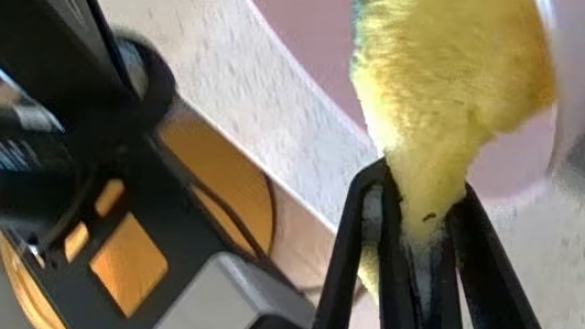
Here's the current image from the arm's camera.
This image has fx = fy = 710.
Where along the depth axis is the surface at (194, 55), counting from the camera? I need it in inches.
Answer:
About 16.8 in from the camera.
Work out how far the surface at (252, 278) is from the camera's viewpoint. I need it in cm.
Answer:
The camera is 45.5 cm from the surface at (252, 278).
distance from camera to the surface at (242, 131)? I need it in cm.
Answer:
Close to 41.2 cm.
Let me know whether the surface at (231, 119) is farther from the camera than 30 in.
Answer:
no
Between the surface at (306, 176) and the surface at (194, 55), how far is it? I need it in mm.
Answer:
Estimated: 105 mm.
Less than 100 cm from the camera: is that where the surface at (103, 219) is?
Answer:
yes
